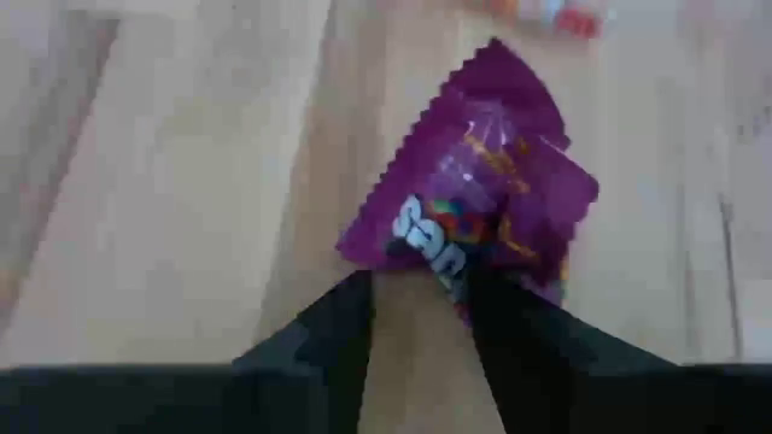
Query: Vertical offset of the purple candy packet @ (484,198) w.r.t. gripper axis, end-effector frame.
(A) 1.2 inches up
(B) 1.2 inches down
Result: A
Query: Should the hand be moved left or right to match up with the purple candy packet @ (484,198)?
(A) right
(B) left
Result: A
